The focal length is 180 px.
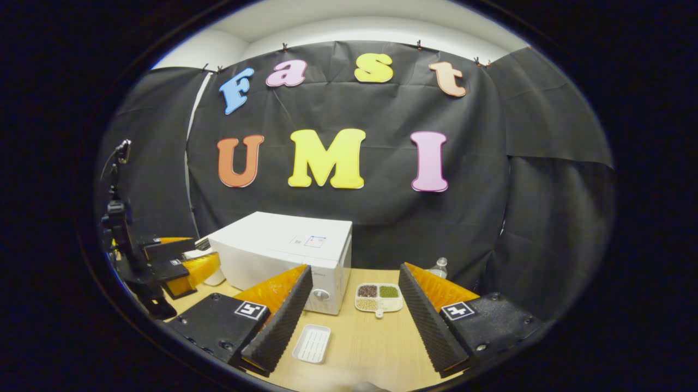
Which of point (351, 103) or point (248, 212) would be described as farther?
point (248, 212)

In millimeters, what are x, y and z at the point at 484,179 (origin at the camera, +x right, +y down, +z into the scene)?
(617, -107, 625)

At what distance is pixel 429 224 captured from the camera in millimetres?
718

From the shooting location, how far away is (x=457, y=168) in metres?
0.649

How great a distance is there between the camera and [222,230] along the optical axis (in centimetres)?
47.6

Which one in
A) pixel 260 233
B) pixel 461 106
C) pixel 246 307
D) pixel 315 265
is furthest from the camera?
pixel 461 106

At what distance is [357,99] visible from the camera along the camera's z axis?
0.682 meters

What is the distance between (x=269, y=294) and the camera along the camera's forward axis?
0.294 feet

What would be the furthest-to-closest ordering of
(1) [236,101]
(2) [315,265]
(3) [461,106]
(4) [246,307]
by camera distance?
(1) [236,101] → (3) [461,106] → (2) [315,265] → (4) [246,307]

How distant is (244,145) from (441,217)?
104.8 cm

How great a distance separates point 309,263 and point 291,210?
48.6 cm

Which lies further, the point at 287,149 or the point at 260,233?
the point at 287,149

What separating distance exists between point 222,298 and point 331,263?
1.062ft

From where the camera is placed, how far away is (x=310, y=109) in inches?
27.98

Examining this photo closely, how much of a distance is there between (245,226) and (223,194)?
1.648 feet

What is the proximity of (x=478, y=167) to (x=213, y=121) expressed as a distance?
1514mm

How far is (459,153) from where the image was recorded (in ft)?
2.084

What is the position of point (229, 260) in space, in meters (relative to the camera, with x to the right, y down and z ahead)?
(-0.371, 0.210, 0.413)

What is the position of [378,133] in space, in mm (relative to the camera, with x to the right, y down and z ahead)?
(124, -329, 707)

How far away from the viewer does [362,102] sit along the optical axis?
683 millimetres

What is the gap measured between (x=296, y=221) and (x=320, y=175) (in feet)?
0.909

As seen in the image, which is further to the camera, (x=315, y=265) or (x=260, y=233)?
(x=260, y=233)

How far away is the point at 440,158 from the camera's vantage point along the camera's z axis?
65.9 centimetres
